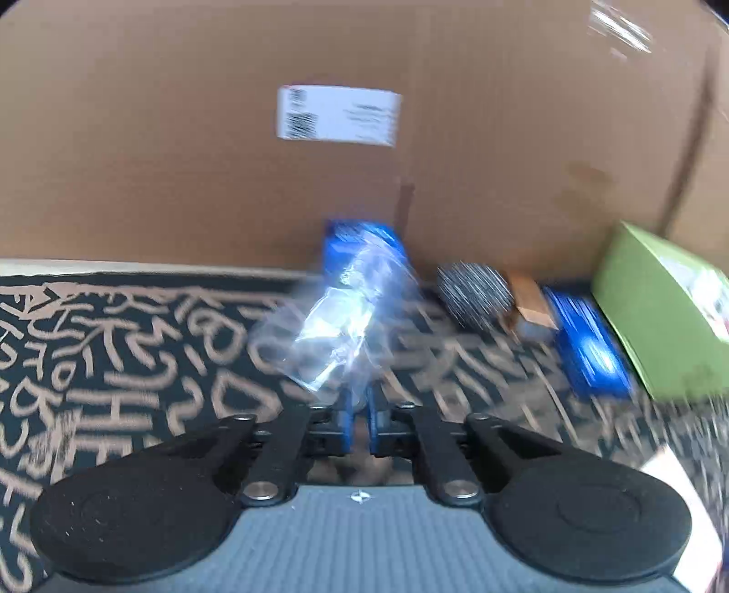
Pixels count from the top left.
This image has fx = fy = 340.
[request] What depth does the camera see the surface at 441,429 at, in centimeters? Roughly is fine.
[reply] Maybe 9 cm.
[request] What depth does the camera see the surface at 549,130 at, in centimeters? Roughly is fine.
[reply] Maybe 22 cm.
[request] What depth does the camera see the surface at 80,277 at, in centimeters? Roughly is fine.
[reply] Maybe 23 cm.
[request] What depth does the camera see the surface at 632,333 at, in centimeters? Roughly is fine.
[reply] Maybe 25 cm.
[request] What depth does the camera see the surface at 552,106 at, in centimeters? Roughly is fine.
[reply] Maybe 20 cm.
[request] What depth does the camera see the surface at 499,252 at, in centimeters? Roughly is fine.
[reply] Maybe 29 cm.
